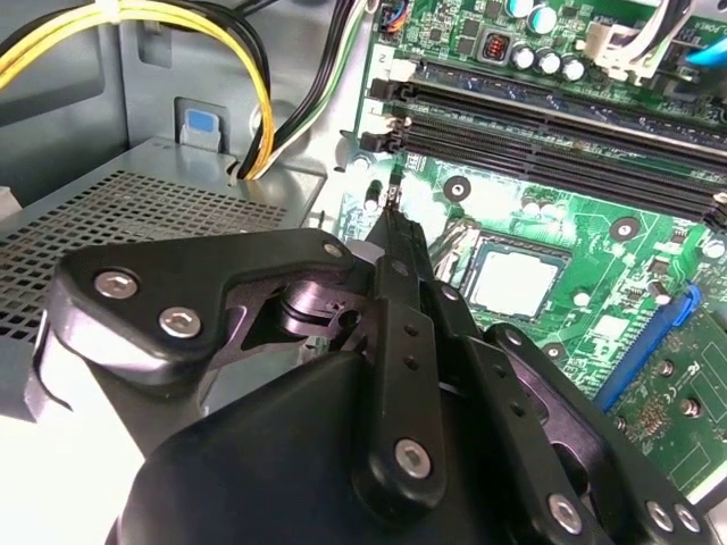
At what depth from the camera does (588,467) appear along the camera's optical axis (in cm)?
9.2

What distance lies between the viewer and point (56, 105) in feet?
0.553

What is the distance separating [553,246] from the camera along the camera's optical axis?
206mm

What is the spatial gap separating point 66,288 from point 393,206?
0.150m

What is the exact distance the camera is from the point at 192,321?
72mm

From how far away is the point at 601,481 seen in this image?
87mm

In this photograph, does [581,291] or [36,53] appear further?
[581,291]

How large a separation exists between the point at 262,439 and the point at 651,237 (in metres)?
0.198

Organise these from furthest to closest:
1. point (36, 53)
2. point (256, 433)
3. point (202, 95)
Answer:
point (202, 95) → point (36, 53) → point (256, 433)

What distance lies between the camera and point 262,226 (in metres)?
0.166

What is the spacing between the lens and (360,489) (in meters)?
0.062

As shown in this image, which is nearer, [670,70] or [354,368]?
[354,368]

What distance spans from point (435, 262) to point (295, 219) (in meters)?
0.076

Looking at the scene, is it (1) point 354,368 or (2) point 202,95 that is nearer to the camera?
(1) point 354,368

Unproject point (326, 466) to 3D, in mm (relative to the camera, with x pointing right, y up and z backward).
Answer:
(-5, -28, -64)

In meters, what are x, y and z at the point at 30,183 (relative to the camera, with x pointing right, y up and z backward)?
(-0.127, 0.033, -0.170)

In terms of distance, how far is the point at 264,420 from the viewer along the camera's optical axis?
6.6 centimetres

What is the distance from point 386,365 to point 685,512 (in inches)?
2.35

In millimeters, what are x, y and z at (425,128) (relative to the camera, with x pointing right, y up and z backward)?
(25, 57, -180)

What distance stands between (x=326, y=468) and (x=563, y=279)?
18.3 centimetres

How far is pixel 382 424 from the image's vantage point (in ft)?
0.218

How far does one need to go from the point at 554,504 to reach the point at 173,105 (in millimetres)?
212

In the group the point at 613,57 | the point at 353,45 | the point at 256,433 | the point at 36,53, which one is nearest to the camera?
the point at 256,433
